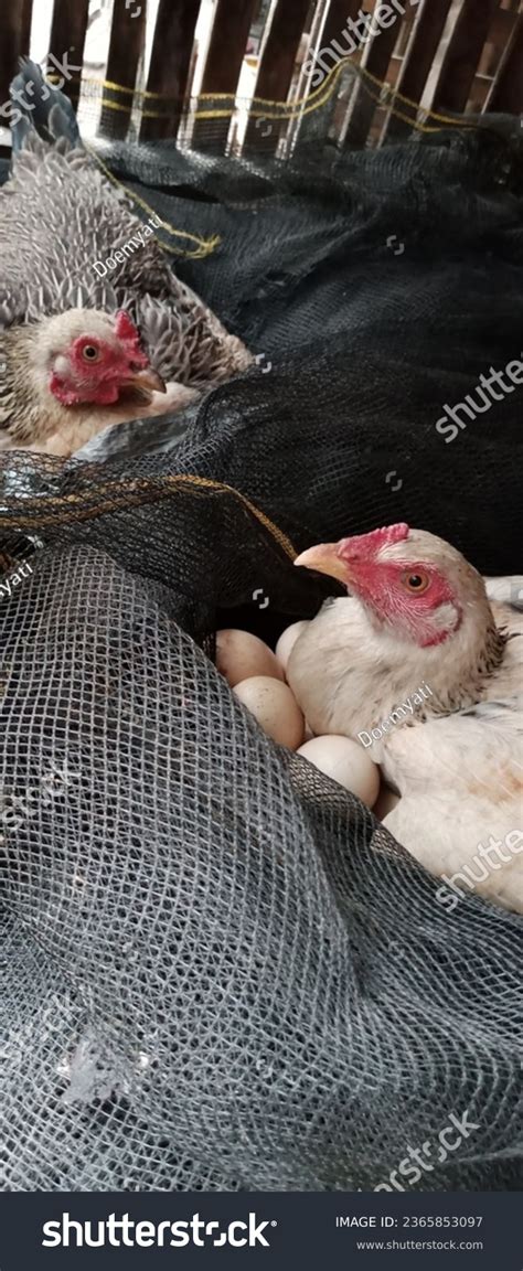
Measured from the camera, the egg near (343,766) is 754 mm away.
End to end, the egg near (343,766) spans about 50 mm.
